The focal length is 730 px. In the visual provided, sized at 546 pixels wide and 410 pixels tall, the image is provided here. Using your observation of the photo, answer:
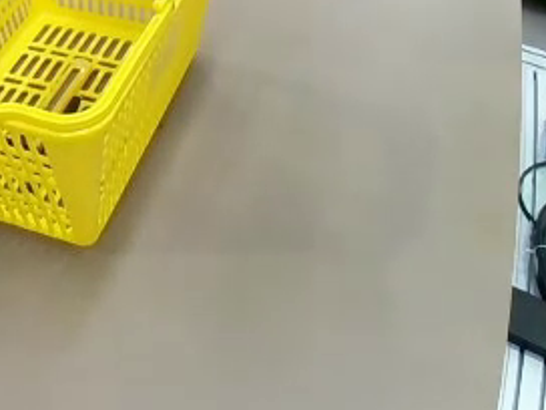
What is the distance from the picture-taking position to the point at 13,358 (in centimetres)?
52.2

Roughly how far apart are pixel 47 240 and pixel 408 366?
0.315 metres

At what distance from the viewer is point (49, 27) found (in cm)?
75.6

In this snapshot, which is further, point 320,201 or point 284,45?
point 284,45

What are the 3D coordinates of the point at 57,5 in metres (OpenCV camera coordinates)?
(-0.234, -0.223, 0.756)

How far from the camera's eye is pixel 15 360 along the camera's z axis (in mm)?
520

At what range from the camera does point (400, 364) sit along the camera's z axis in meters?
0.559

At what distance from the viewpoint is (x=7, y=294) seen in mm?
554

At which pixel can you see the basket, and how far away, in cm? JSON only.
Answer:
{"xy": [27, 45], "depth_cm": 73.3}

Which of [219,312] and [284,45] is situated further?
[284,45]

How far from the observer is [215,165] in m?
0.661

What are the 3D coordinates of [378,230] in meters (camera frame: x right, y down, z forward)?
(0.094, 0.022, 0.640)

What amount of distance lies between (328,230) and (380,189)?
0.235 feet

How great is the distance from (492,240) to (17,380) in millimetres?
429

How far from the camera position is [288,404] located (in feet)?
1.735

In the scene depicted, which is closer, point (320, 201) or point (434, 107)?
point (320, 201)

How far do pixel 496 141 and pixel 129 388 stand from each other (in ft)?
1.458

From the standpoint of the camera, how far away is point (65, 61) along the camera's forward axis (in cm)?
72.3
